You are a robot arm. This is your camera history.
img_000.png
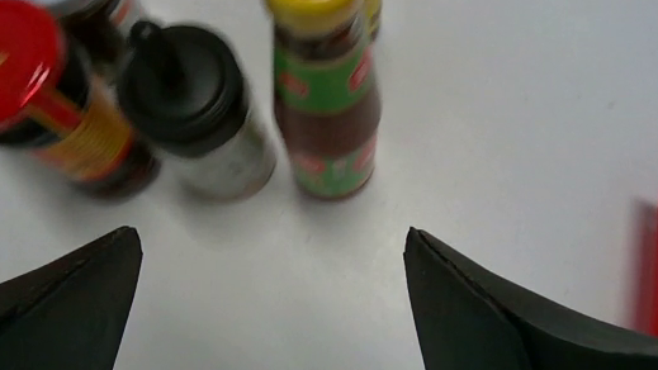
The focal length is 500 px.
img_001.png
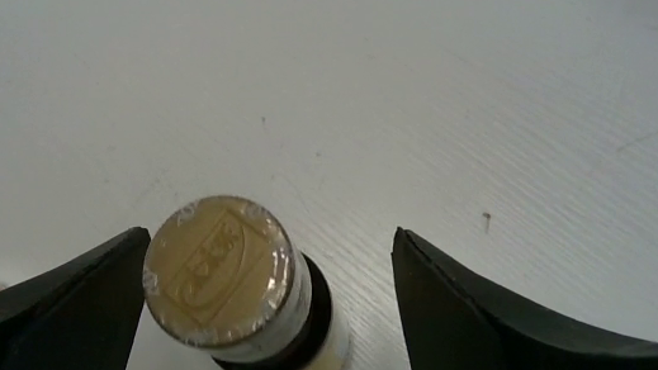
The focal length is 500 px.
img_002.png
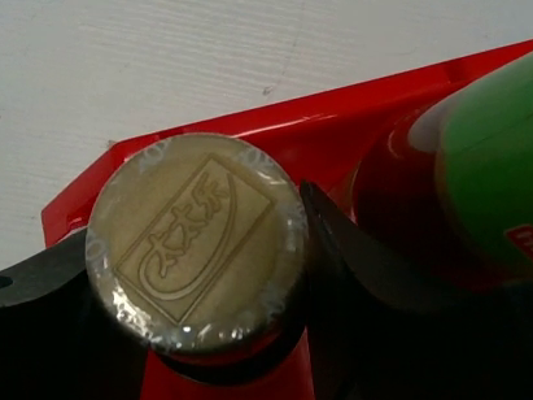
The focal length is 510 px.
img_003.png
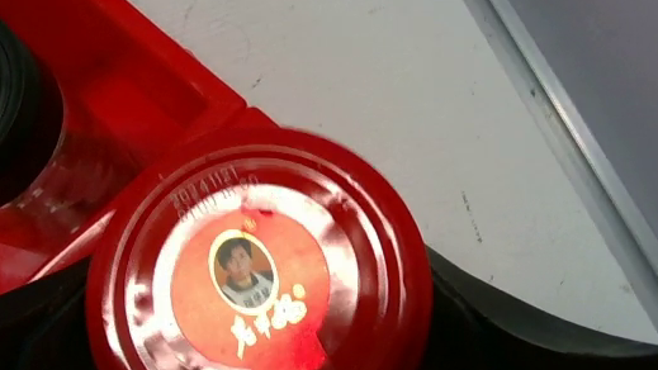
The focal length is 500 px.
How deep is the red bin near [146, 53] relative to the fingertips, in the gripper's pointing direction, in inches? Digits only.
2.7
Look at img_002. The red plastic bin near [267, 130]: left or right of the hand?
right
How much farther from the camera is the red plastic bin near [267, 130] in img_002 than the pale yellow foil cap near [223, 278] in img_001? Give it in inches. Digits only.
2.6
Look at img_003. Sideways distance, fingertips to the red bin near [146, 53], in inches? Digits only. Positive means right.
-1.8
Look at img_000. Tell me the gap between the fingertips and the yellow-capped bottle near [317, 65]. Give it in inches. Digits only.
2.5
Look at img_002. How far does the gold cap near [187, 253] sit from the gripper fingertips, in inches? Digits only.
2.8
